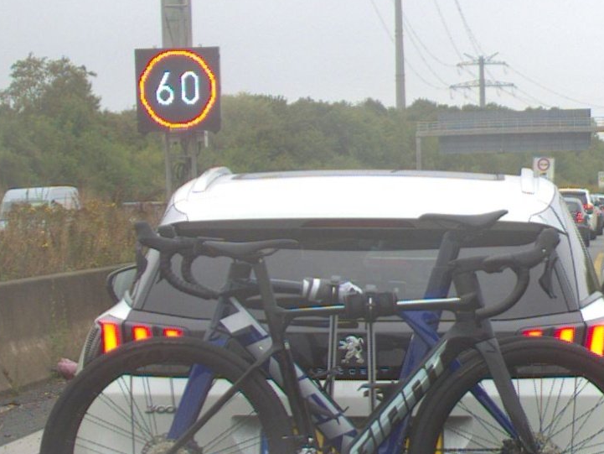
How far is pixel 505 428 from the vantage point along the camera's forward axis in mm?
8051

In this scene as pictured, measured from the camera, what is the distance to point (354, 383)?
7830mm

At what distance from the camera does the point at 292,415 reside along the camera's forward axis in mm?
7901

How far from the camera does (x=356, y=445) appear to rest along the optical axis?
25.5ft

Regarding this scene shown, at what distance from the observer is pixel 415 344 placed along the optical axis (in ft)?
24.9

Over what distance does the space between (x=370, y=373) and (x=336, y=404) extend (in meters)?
0.43

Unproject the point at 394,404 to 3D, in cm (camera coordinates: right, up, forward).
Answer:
(25, -48, 786)

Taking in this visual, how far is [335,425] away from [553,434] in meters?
0.71

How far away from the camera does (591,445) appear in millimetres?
8145

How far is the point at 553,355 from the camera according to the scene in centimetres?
801

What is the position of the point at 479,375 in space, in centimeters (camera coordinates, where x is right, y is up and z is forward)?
(47, -39, 759)

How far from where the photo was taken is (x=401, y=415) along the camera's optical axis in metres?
7.75

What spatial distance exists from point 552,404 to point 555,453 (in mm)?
431

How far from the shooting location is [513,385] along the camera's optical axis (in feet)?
24.7

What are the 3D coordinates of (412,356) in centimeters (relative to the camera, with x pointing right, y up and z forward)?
(31, -36, 813)
